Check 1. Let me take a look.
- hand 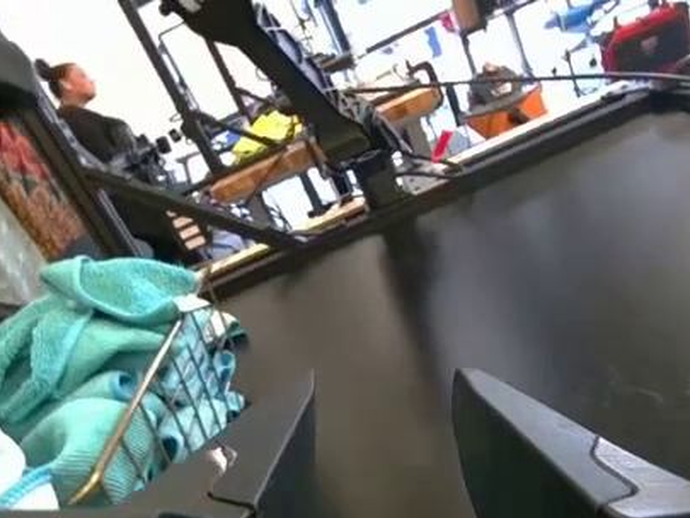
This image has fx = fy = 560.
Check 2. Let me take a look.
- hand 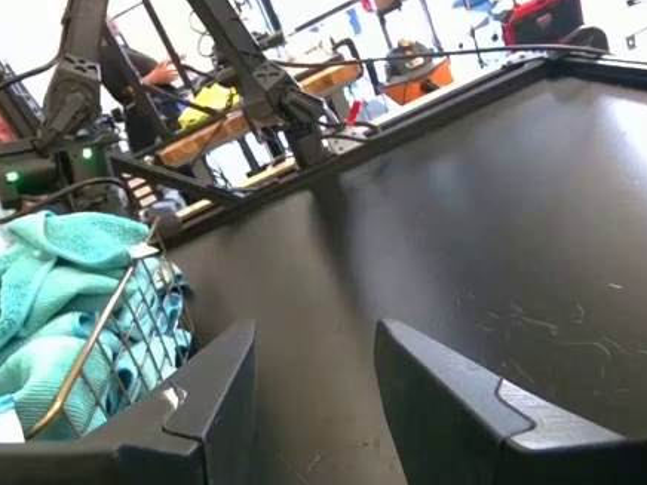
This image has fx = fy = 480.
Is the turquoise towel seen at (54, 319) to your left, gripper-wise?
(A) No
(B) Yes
(B) Yes

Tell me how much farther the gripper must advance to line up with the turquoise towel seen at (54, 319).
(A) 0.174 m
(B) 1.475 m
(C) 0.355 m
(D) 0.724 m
(A) 0.174 m

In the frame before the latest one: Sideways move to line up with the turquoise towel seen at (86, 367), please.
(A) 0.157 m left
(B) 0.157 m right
(A) 0.157 m left

